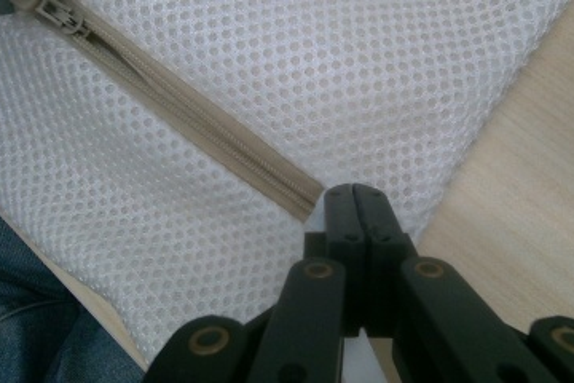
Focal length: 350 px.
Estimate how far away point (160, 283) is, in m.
0.104
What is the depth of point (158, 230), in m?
0.113
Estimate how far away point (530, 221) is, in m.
0.110
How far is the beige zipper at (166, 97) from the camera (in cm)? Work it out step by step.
Physical size ≈ 1.4 cm
Endpoints: (156, 112), (180, 80)
Size in the image = √((180 − 156)² + (112 − 80)²) = 40 px
Depth = focal length × physical size ÷ size in the image = 350 × 1.4 ÷ 40 = 12.2 cm
